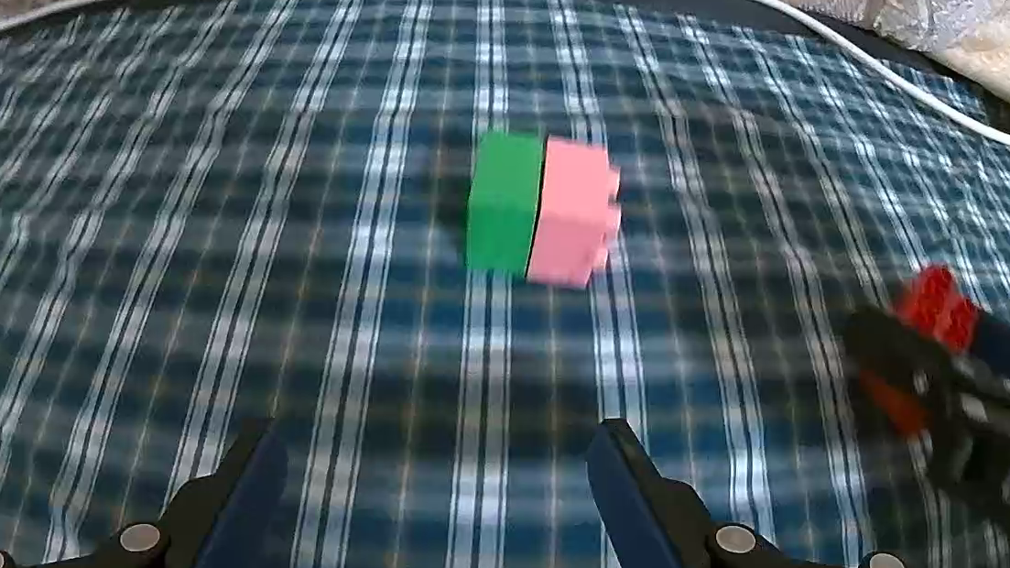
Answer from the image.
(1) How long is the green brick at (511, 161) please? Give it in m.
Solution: Approx. 0.042 m.
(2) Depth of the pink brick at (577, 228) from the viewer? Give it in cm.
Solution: Approx. 15.2 cm.
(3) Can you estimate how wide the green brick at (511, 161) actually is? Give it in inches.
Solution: Approx. 0.7 in.
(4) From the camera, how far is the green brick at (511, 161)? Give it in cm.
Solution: Approx. 16.0 cm.
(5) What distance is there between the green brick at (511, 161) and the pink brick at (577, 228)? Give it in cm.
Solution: Approx. 2.8 cm.
